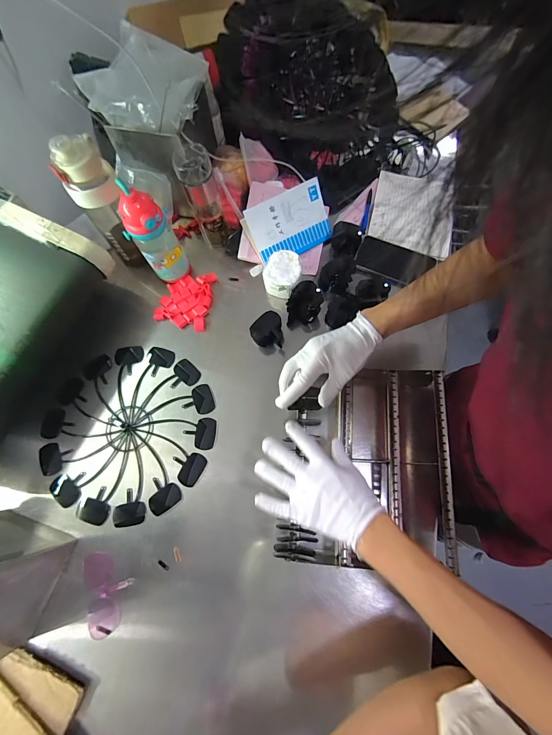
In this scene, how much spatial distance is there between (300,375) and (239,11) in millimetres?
846

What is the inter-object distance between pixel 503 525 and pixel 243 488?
430 millimetres

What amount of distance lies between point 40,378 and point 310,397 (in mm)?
486

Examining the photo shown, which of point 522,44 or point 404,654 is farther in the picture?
point 522,44

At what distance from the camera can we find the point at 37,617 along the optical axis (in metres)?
0.507

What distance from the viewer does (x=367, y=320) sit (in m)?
0.453

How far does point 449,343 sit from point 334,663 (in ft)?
2.106

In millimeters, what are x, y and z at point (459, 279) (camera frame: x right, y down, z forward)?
(256, -122, 433)

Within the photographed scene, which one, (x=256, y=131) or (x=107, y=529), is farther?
(x=256, y=131)

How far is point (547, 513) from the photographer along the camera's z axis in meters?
0.475

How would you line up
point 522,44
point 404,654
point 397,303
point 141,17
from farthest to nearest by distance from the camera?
point 522,44 > point 141,17 > point 404,654 > point 397,303

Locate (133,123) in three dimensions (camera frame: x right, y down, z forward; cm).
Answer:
(-25.4, -43.5, 55.4)

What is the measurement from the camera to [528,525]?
1.573 ft

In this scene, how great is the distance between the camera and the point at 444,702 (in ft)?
1.066

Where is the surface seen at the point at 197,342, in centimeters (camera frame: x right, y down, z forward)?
(-16.4, -5.1, 64.5)

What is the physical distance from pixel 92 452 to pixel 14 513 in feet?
0.515

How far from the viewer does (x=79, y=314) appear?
59.5cm

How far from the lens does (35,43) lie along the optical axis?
0.647 meters

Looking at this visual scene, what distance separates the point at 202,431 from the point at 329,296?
375 mm

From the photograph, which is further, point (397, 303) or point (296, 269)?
point (296, 269)

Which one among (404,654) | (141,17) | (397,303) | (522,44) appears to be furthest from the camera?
(522,44)

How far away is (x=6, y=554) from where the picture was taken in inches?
16.50

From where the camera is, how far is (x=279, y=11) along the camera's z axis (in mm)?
690
